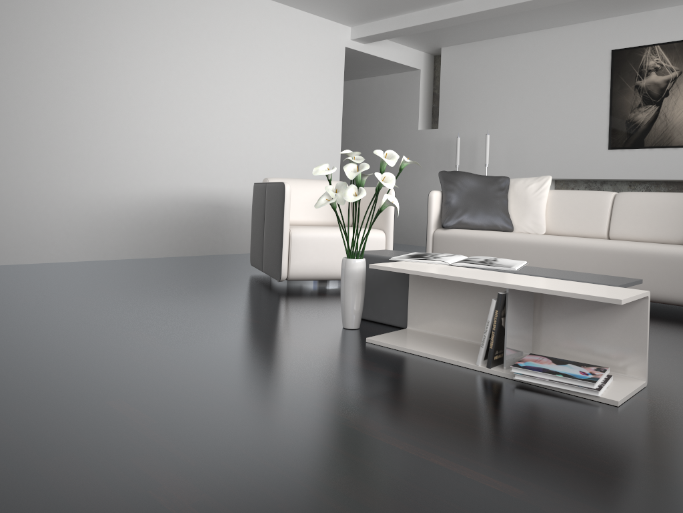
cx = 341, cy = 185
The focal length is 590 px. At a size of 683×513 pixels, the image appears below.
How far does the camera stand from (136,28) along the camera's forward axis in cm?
483

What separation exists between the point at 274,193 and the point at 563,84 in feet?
12.8

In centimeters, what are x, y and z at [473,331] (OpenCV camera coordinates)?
(53, 59, 237)

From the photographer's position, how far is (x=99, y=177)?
4.63m

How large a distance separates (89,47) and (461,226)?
3.17 meters

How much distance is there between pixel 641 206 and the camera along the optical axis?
156 inches

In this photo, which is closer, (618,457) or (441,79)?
(618,457)

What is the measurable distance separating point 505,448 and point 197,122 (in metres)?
4.37

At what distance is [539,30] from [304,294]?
4502 mm

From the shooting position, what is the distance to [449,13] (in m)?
5.71

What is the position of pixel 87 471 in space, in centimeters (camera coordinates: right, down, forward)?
(-52, 58, 120)

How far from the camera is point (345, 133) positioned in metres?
8.49

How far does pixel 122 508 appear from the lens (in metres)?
1.07

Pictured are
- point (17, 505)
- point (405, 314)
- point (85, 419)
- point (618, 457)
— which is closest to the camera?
point (17, 505)

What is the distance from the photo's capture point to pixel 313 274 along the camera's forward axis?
3631 millimetres

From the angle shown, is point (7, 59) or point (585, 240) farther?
point (7, 59)

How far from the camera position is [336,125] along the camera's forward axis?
650 cm

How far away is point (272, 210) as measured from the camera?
378 cm

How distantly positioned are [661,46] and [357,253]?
4.47 m

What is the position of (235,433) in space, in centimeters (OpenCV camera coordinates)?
(-26, 60, 143)

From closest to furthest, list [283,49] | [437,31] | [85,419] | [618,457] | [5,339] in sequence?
[618,457], [85,419], [5,339], [283,49], [437,31]

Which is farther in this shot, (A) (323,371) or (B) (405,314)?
(B) (405,314)

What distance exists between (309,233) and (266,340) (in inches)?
52.3
